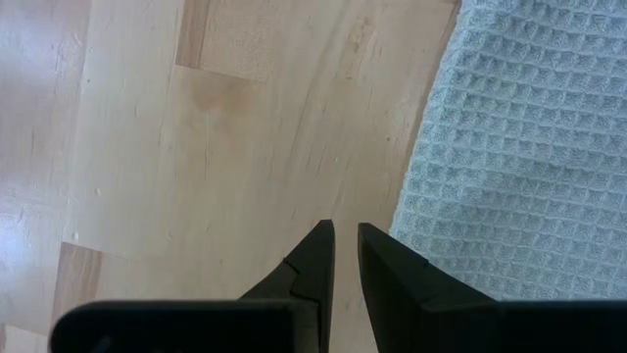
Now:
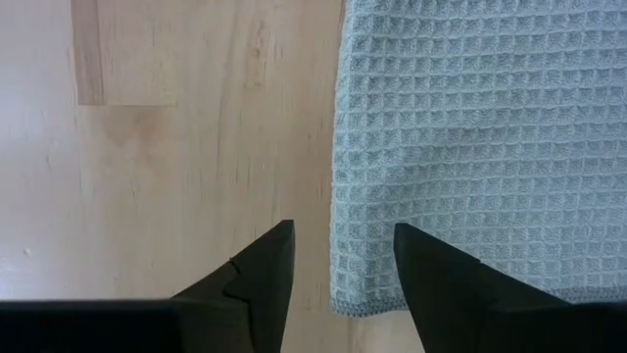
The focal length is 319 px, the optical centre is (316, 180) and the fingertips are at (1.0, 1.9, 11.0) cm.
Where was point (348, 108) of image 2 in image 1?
[438, 120]
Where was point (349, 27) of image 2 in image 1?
[458, 40]
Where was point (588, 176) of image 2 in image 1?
out of view
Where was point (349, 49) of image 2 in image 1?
[453, 62]
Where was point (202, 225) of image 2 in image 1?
[263, 202]
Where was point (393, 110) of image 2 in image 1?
[482, 131]
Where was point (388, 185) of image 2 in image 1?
[462, 205]
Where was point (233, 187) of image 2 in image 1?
[302, 172]
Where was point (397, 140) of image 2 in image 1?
[481, 162]
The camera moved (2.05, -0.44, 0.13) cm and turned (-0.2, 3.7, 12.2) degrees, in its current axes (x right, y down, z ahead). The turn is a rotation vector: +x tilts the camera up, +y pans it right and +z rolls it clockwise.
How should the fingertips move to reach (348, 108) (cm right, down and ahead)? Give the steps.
In image 1: (438, 120)
Lens distortion: small
With the camera's turn undone = (438, 120) rotated by (0.2, -3.7, -12.2) degrees = (400, 98)
Shift in x = 400 - 348 = 52 px
Pixels from centre = 400 - 316 = 84 px
Depth = (focal length * move right - pixels from centre * move ahead) / shift = (319 * 2.05 - 84 * 0.13) / 52 = (653.95 - 10.92) / 52 = 643.03 / 52 = 12.4 cm
Right of the camera = (x - centre x) * depth / focal length = (348 - 316) * 12.4 / 319 = 1.2 cm
Down from the camera = (y - centre y) * depth / focal length = (108 - 180) * 12.4 / 319 = -2.8 cm
From the fingertips = (right, down, depth) - fingertips = (1.2, -2.8, 12.4) - (1.0, 1.9, 11.0) = (0.2, -4.7, 1.4) cm
Between the fingers? no
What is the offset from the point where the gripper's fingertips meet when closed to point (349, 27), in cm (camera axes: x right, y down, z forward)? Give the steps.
In image 1: (458, 40)
Lens distortion: small
With the camera's turn undone = (458, 40) rotated by (0.2, -3.7, -12.2) degrees = (403, 18)
Shift in x = 403 - 349 = 54 px
Pixels from centre = 403 - 316 = 87 px
Depth = (focal length * move right - pixels from centre * move ahead) / shift = (319 * 2.05 - 87 * 0.13) / 54 = (653.95 - 11.31) / 54 = 642.64 / 54 = 11.9 cm
Right of the camera = (x - centre x) * depth / focal length = (349 - 316) * 11.9 / 319 = 1.2 cm
Down from the camera = (y - centre y) * depth / focal length = (27 - 180) * 11.9 / 319 = -5.7 cm
From the fingertips = (right, down, depth) - fingertips = (1.2, -5.7, 11.9) - (1.0, 1.9, 11.0) = (0.2, -7.6, 0.9) cm
Between the fingers? no
